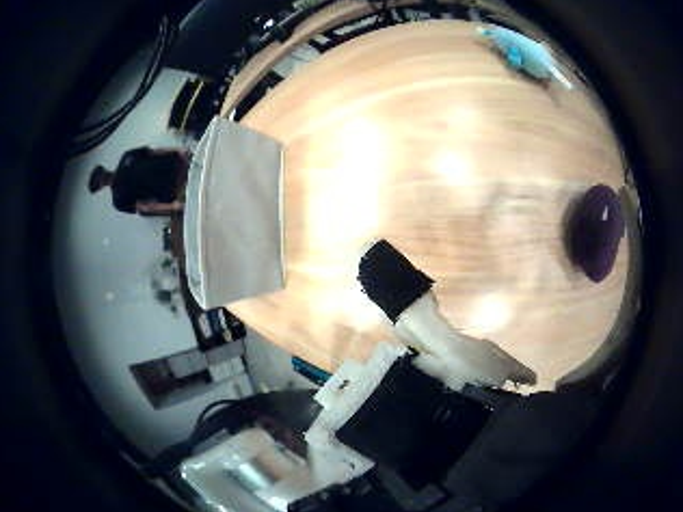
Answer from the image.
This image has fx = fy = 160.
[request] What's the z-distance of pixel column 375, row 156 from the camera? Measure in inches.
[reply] 7.9 inches
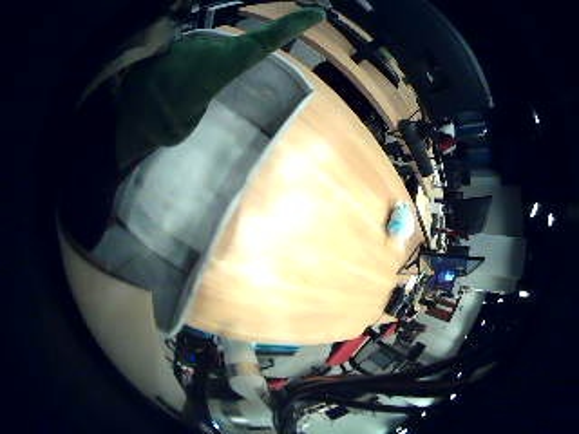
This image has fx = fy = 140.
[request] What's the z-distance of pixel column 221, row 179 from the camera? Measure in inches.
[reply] 8.4 inches
